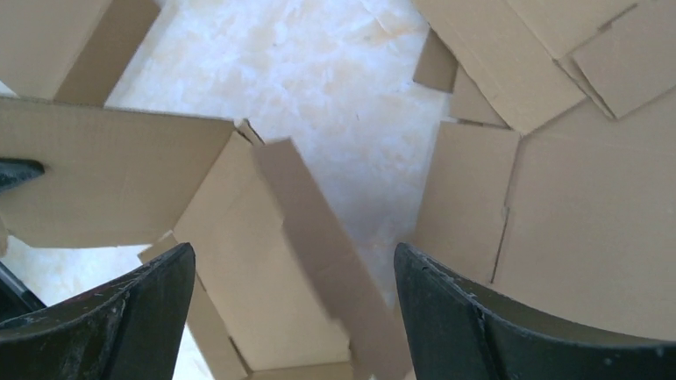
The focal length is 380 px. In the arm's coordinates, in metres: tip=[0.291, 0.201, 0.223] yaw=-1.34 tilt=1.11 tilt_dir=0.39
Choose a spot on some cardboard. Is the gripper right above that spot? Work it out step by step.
Cardboard: at (584, 245)
Where the gripper would land: (370, 268)
Offset right in the picture ≈ 0.160 m
Offset up in the picture ≈ 0.014 m
Picture right, in the arm's axes = (cos(yaw), sin(yaw)) = (cos(-1.34), sin(-1.34)) = (0.229, -0.973)
Picture up, in the arm's axes = (-sin(yaw), cos(yaw)) = (0.973, 0.229)
Move = offset right × picture right + offset up × picture up = 0.160 × (0.229, -0.973) + 0.014 × (0.973, 0.229) = (0.050, -0.152) m
New position = tip + move = (0.291, 0.201) + (0.050, -0.152) = (0.341, 0.049) m
Distance to move = √(0.050² + (-0.152)²) = 0.160 m
Lined up (within 0.02 m)? 0.160 ≥ 0.02, so no
